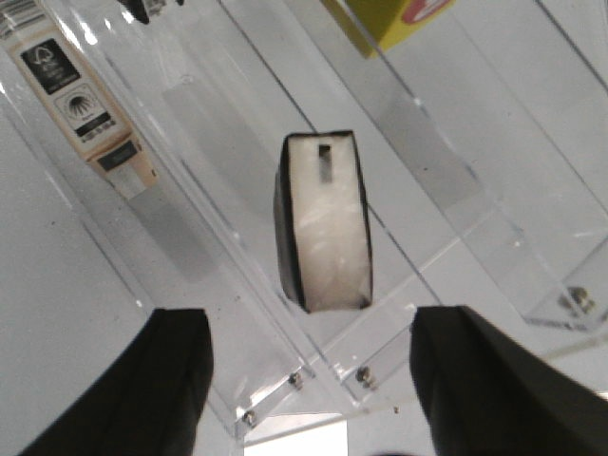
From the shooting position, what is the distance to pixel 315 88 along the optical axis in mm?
313

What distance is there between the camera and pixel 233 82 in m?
0.302

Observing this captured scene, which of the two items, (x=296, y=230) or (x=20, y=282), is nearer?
(x=296, y=230)

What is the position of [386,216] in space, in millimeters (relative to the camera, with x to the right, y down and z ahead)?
(56, -1, 308)

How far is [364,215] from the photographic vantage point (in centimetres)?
14.4

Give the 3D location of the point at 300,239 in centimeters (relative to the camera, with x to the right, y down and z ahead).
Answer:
(0.0, 0.7, 14.1)

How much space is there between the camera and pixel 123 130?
7.81 inches

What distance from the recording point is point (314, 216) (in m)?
0.142

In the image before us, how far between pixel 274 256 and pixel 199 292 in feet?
0.163

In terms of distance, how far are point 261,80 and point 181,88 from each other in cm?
5.1

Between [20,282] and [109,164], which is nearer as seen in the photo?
[109,164]

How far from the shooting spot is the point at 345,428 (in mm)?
281

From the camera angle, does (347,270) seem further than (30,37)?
No

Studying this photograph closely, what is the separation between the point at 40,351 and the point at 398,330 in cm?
20.8

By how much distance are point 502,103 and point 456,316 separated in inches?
11.42

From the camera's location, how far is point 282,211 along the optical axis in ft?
0.488

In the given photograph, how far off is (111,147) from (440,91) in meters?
0.238

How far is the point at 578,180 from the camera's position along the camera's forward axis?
350mm

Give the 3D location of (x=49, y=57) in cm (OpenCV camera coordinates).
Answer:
(-10.5, -6.7, 19.7)

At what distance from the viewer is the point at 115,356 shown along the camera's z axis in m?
0.265

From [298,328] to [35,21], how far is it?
0.205 metres

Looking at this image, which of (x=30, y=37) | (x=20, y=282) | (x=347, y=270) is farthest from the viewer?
(x=20, y=282)

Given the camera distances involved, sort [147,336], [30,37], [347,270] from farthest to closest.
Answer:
[30,37] → [347,270] → [147,336]
